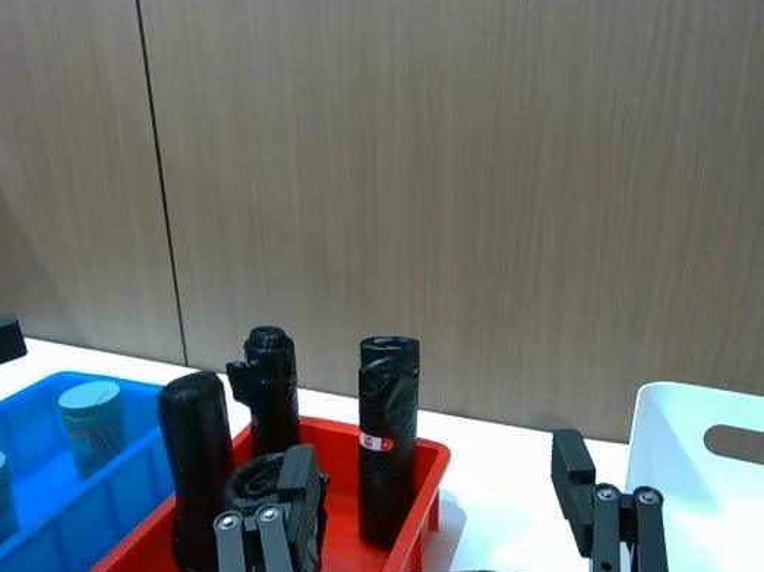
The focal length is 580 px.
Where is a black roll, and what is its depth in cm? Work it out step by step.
Position in the image: (390, 362)
Edge pixels: (389, 337), (389, 544)
Size in pixels = 544 - 337 = 207 px
Physical size ~ 16.4 cm
Depth = focal length * physical size / size in pixels = 580 * 16.4 / 207 = 46.0 cm
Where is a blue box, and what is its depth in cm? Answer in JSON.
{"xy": [75, 518], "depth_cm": 40.3}
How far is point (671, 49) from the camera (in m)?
0.473
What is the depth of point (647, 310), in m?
0.545
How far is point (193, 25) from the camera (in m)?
0.603
